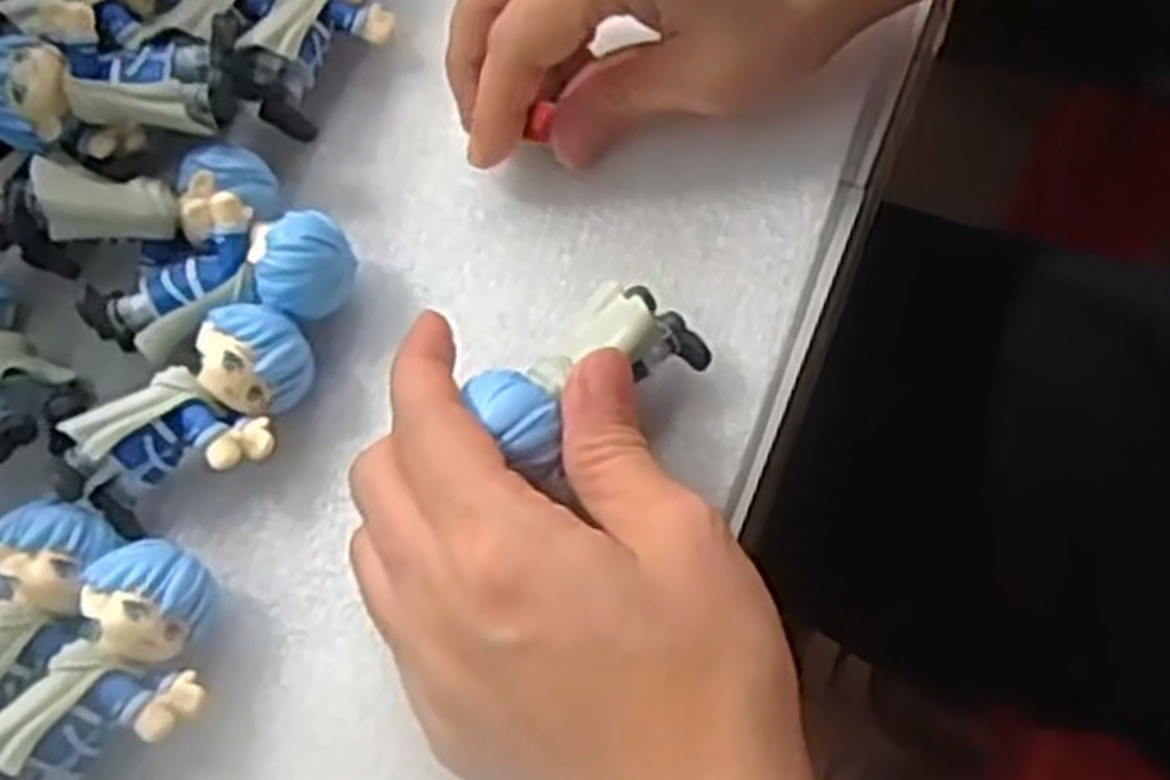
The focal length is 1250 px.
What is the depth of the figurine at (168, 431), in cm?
30.5
